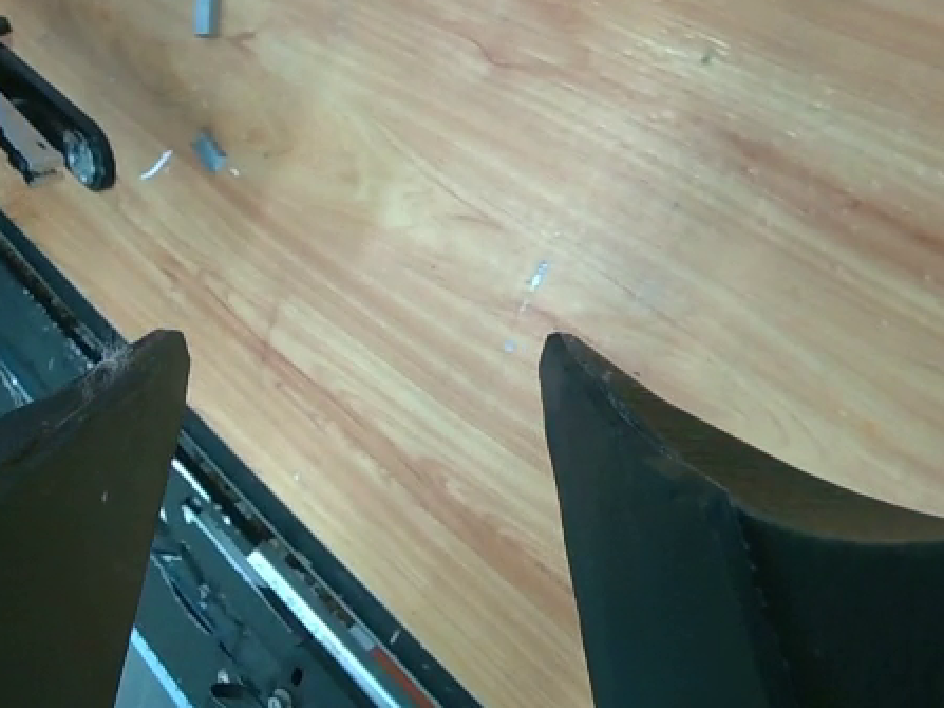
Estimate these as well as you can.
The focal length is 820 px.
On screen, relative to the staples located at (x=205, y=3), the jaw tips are lower.
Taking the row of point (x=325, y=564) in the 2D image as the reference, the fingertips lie above it.
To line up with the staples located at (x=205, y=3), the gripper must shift left.
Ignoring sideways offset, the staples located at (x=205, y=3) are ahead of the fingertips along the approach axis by 312 mm.
